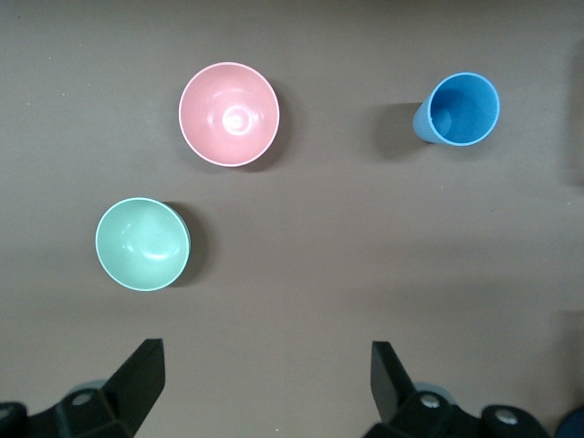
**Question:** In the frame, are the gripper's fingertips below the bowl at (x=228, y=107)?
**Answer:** Yes.

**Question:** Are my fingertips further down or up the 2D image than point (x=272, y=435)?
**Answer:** The fingertips are further up in the 2D image.

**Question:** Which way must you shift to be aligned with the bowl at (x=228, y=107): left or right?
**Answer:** Left, I think.

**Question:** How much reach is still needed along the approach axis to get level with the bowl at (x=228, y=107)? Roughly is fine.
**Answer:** About 14 inches.

